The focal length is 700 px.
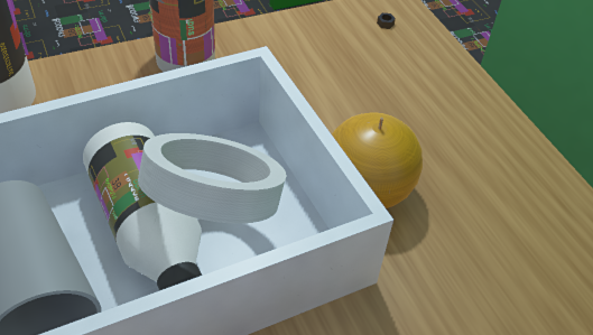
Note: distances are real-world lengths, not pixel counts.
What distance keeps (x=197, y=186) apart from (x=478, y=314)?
226 mm

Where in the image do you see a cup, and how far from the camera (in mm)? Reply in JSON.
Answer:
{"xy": [26, 266], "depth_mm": 425}

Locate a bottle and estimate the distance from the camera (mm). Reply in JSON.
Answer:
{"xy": [135, 214], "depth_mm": 473}

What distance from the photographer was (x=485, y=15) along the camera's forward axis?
2420mm

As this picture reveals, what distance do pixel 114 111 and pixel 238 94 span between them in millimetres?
104

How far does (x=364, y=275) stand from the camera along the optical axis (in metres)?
0.498

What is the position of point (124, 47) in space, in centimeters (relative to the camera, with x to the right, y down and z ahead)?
(-16.7, -11.7, 68.7)

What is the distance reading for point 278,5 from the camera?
235.0 centimetres

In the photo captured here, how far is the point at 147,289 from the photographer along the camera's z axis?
0.496 meters

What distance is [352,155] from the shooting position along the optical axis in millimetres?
519

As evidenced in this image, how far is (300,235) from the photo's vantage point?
538mm

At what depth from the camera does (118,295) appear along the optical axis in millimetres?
492

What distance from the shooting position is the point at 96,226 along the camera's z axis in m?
0.532

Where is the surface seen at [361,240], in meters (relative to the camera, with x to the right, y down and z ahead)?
(0.043, 0.048, 0.461)

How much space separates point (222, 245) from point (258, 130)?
12.9cm
